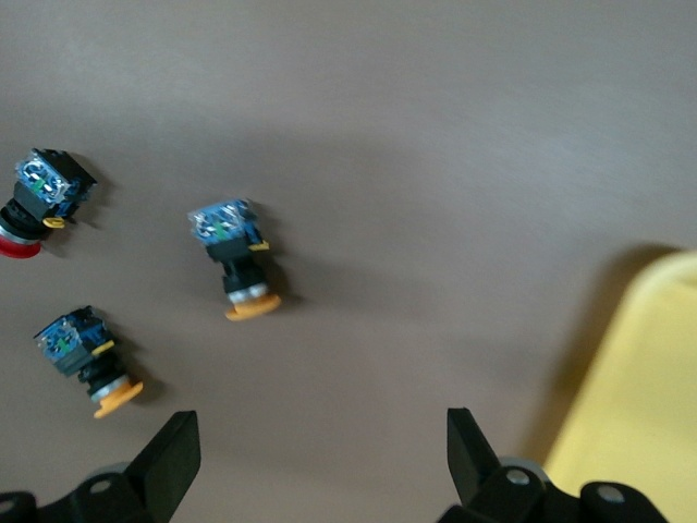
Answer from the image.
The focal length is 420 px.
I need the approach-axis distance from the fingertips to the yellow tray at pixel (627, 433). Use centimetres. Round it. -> 13 centimeters
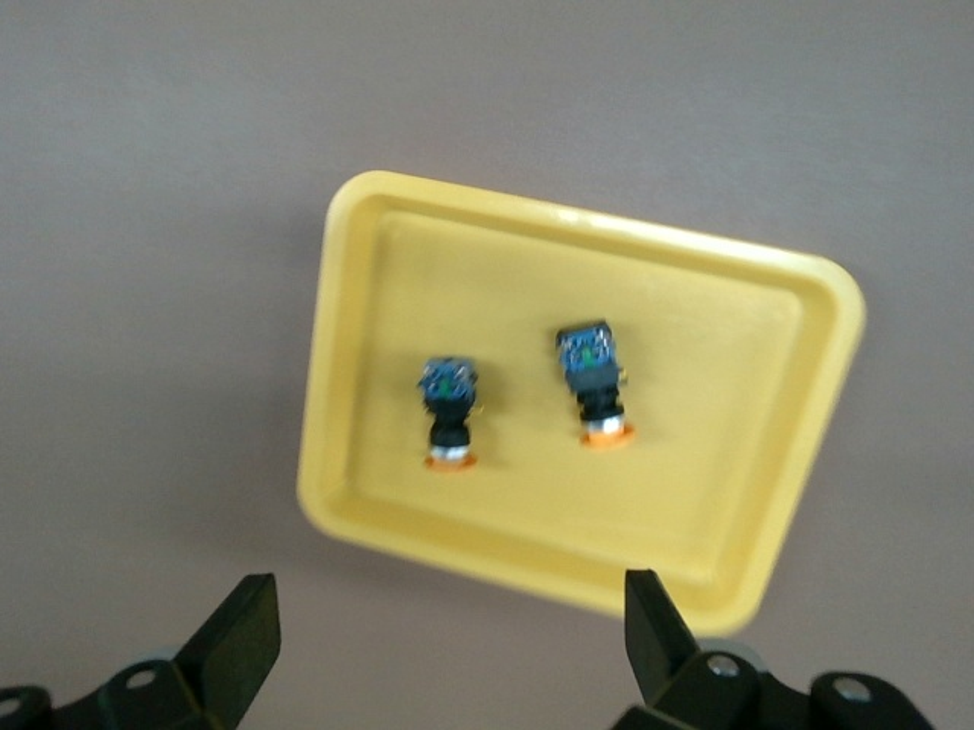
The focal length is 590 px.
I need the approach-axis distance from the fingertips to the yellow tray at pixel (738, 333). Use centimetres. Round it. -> 22 centimeters
